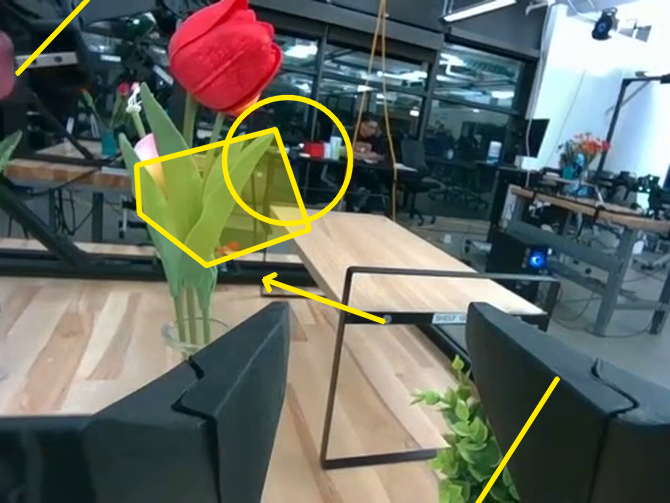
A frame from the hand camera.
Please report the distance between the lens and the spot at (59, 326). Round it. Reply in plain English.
22 inches, roughly.
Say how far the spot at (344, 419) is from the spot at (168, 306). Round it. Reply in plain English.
Straight line: 13 inches.
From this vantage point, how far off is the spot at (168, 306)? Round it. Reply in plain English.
25 inches.
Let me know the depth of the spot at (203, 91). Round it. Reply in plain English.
That's 8 inches.
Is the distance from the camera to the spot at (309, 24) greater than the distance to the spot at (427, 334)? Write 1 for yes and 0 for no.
1
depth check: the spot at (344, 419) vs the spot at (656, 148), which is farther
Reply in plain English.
Farther: the spot at (656, 148)
